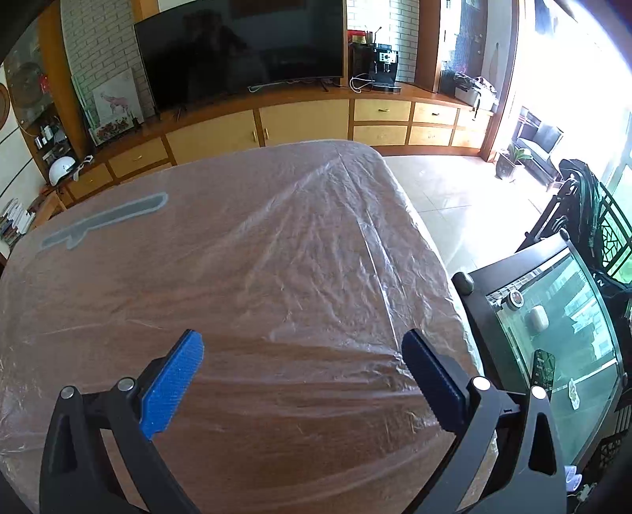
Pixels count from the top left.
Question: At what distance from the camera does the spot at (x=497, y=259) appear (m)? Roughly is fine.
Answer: 1.03 m, roughly.

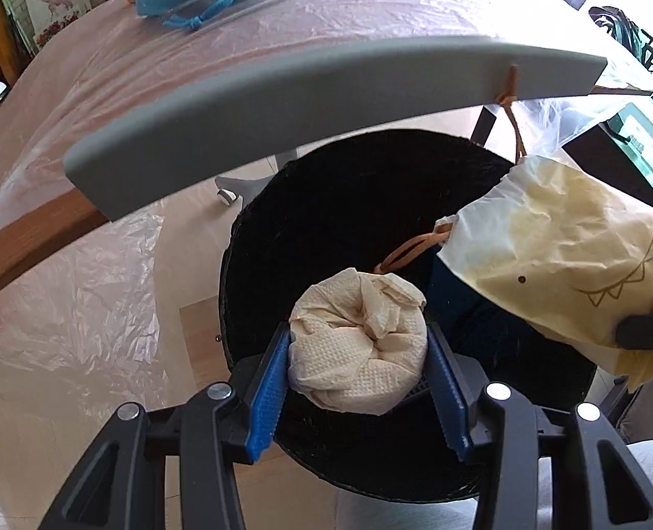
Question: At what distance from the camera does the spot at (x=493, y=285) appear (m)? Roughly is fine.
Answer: 0.11 m, roughly.

